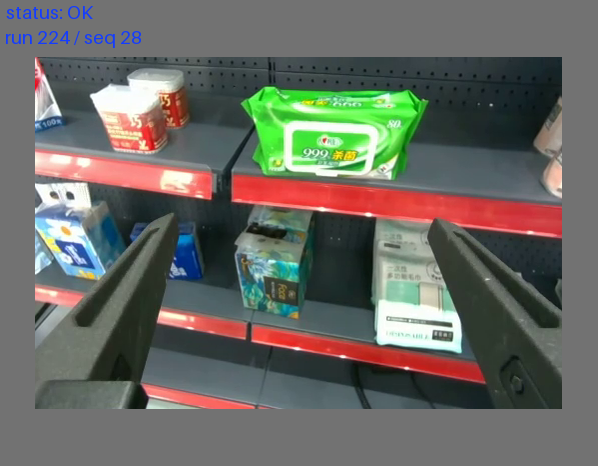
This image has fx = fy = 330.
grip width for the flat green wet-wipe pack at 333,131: 10.9 cm
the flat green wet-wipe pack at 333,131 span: 19.6 cm
